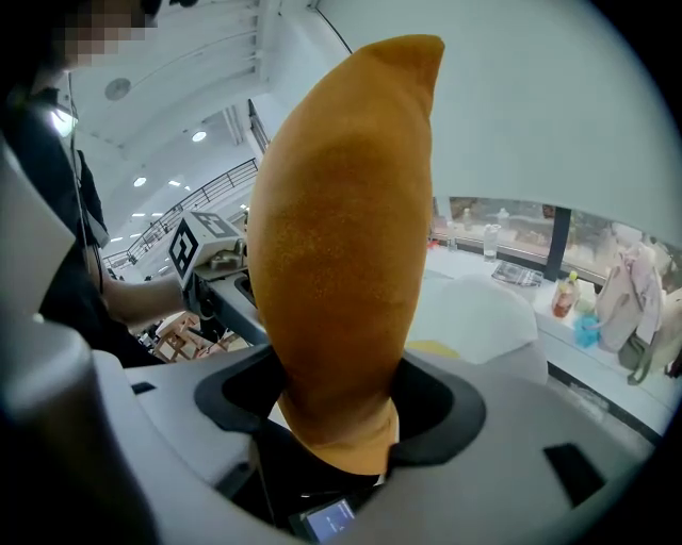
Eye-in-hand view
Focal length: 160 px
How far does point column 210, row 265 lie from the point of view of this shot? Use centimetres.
15.0 cm
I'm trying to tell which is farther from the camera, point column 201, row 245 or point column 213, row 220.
Point column 213, row 220
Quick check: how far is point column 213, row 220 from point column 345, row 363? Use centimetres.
22.3 cm
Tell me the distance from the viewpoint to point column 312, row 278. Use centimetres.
6.7 cm
